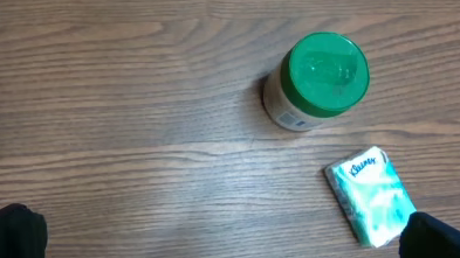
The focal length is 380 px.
(1) from the fingertips, is the jar at (317, 82) under 10 centimetres away
Answer yes or no.
Solution: no
(2) Is the gripper going to be short of the teal tissue pack at (375, 201) even after moving 8 centimetres in the direction it points? Answer yes or no.
Solution: yes
(3) left/right distance from the fingertips to the teal tissue pack at (375, 201)
Answer in centimetres.
Solution: right 13.1
